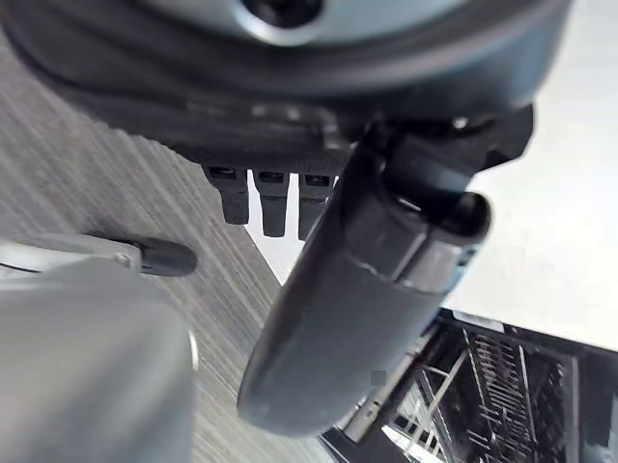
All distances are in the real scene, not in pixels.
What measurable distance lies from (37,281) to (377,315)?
0.671ft

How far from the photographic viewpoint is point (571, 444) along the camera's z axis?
394 mm

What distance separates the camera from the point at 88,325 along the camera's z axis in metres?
0.15

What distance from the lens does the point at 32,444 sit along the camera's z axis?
108 millimetres

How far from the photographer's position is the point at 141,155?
0.60m

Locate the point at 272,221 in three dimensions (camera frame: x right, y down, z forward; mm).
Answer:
(-27, -12, 161)

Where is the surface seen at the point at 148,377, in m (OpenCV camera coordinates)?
(-0.093, 0.073, 0.159)

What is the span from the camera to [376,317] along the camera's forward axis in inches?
2.38

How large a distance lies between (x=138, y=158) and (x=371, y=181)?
67.8 cm

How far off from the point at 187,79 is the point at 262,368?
66mm

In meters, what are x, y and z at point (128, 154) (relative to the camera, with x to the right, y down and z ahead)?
(-0.382, -0.177, 0.585)

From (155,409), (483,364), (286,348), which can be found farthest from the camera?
(483,364)

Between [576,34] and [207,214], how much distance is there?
666mm

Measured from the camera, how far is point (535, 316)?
1.013 ft

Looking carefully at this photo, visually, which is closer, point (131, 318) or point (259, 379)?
point (259, 379)

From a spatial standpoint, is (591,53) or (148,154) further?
(148,154)

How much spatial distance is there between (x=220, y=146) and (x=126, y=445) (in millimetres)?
149

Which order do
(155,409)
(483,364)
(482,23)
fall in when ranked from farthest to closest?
(483,364)
(155,409)
(482,23)

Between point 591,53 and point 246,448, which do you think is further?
point 246,448

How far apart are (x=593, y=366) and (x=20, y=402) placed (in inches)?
17.90

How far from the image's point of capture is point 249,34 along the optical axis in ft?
0.14

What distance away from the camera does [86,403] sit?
5.11 inches

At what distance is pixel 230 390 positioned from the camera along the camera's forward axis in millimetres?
761
